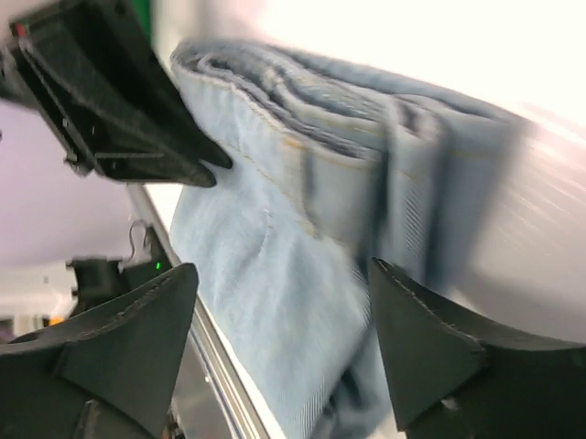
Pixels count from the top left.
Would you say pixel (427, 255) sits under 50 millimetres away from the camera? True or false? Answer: False.
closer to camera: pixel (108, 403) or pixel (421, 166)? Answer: Pixel (108, 403).
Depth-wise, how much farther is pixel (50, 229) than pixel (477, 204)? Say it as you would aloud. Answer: Six hundred sixty-three millimetres.
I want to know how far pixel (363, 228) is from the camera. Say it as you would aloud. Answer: One hundred forty-six millimetres.
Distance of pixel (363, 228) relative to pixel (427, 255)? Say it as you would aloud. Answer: Twenty-seven millimetres.
